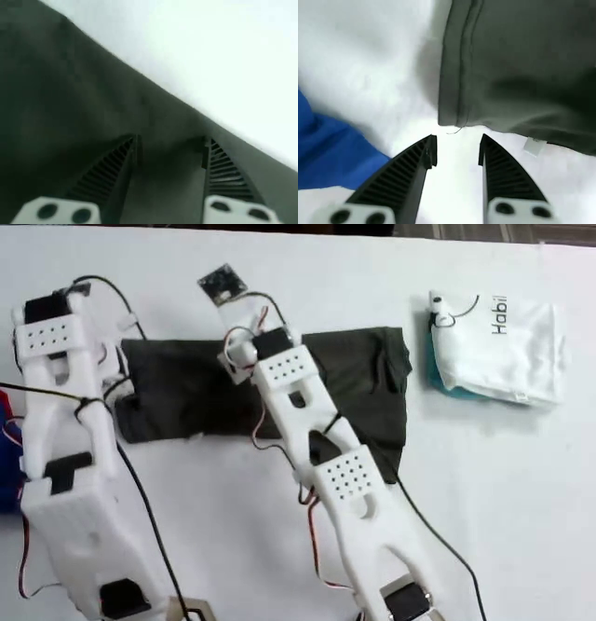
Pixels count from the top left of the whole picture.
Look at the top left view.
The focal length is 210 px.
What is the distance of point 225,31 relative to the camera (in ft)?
0.510

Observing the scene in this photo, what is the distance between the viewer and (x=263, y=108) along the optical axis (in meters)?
0.152

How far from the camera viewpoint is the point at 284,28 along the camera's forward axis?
6.16 inches

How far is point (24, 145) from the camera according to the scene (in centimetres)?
14.0

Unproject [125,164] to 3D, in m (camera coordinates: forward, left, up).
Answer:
(0.108, 0.010, -0.028)

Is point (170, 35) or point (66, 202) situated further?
point (170, 35)

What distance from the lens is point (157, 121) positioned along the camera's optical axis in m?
0.147

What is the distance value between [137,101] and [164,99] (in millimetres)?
19

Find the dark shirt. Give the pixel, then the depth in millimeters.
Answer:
[70,92], 146 millimeters

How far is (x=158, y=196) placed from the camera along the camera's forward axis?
0.470 ft

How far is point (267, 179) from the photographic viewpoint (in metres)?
0.145

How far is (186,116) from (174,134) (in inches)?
0.59

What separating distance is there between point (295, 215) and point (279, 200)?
16mm

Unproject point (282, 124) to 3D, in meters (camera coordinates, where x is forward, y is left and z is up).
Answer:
(0.151, -0.097, -0.011)

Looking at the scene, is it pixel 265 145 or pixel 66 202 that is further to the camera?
pixel 265 145

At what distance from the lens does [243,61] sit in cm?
15.4

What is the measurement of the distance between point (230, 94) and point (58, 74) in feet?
0.400
